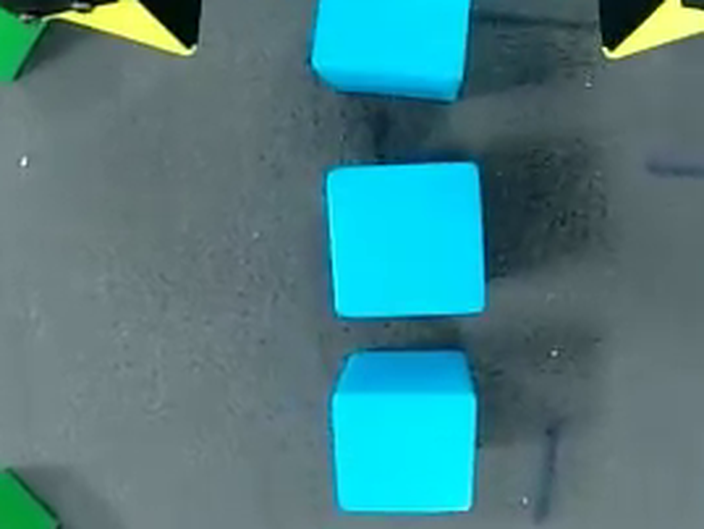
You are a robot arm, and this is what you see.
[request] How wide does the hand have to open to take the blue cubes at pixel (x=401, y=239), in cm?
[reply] 3.0
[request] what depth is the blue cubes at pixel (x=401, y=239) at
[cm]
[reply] 10.7
